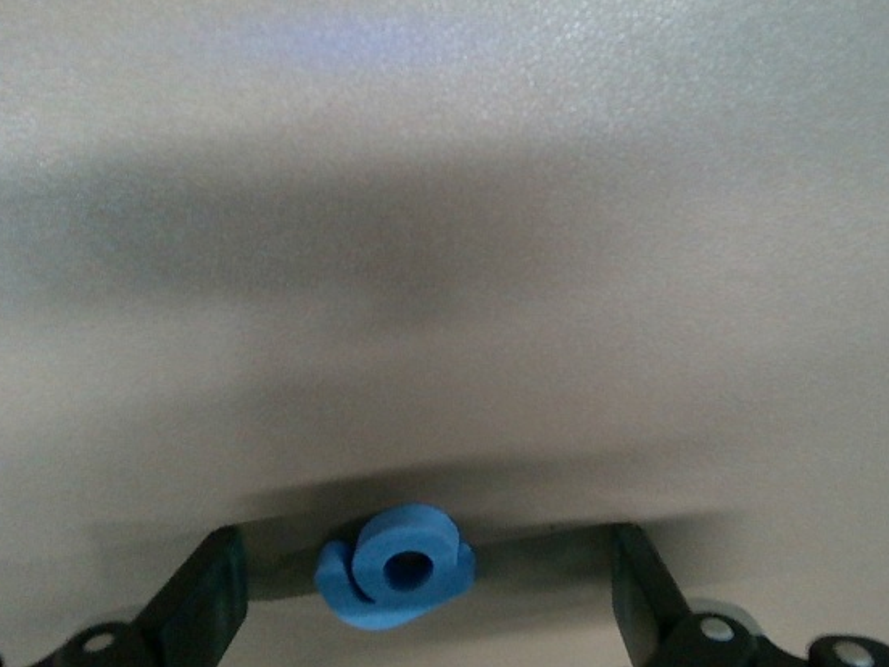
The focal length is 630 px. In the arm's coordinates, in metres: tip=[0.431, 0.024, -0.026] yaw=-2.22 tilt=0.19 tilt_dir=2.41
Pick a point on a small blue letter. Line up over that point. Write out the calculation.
Small blue letter: pixel (395, 567)
Where the gripper would land: (429, 537)
Error right in the picture ≈ -0.006 m
Error up in the picture ≈ 0.008 m (as if seen from straight overhead; perspective puts the point's pixel below the landing spot)
Picture right, in the arm's axes = (cos(yaw), sin(yaw)) = (cos(-2.22), sin(-2.22)) = (-0.605, -0.797)
Picture up, in the arm's axes = (-sin(yaw), cos(yaw)) = (0.797, -0.605)
Move = error right × picture right + error up × picture up = -0.006 × (-0.605, -0.797) + 0.008 × (0.797, -0.605) = (0.010, 0.000) m
Target = tip + move = (0.431, 0.024) + (0.010, 0.000) = (0.441, 0.024) m
Distance to move = √(0.010² + 0.000²) = 0.010 m
Lined up to begin with (within 0.02 m)? 0.010 < 0.02, so yes
